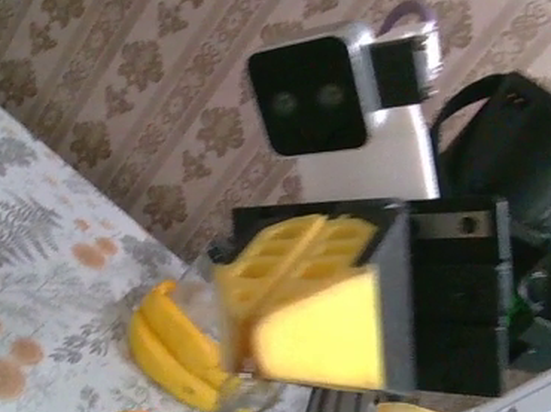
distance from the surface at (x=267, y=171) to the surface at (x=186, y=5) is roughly 24cm
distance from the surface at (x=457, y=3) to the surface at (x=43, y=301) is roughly 56cm
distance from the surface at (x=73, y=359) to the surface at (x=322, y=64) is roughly 40cm
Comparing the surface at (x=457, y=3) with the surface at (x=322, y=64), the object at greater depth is the surface at (x=457, y=3).
